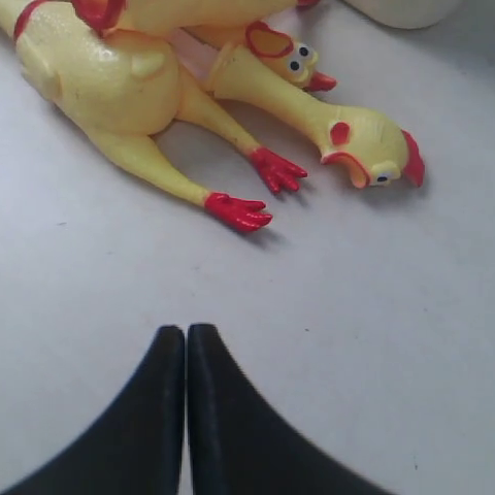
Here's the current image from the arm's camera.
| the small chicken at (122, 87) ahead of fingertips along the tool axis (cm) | 23 |
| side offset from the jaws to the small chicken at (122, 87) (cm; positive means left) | +4 |
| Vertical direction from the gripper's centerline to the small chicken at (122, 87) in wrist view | up |
